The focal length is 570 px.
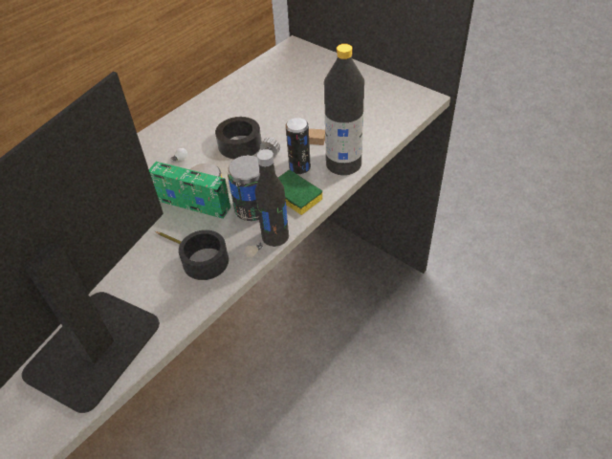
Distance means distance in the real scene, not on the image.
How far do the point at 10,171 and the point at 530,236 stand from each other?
6.373 feet

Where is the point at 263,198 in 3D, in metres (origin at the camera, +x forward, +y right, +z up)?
(1.121, -0.084, 0.061)

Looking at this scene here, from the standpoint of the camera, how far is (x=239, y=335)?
6.509 ft

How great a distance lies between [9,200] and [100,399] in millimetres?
399

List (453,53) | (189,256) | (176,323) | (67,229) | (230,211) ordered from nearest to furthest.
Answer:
(67,229) → (176,323) → (189,256) → (230,211) → (453,53)

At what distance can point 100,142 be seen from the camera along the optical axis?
35.82 inches

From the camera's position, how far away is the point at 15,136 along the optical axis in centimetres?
135.5

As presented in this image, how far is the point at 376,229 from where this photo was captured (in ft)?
7.087

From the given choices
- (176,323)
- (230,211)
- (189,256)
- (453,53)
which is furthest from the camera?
(453,53)

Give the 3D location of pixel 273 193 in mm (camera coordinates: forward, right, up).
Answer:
(1115, -65, 70)

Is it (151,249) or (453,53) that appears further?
(453,53)

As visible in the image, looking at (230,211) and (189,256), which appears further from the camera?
(230,211)

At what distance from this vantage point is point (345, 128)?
126.3 cm

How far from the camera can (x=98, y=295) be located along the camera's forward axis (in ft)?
3.746

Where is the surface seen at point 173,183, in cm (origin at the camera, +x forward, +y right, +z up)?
(125.9, -29.4, 10.3)

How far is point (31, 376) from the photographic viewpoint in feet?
3.366

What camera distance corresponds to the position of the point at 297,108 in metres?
1.558

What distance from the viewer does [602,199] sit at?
2347 millimetres

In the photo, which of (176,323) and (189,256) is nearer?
(176,323)

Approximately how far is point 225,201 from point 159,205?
0.197 metres

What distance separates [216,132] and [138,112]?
0.324 metres

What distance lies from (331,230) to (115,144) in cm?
142.6

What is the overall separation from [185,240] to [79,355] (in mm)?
299
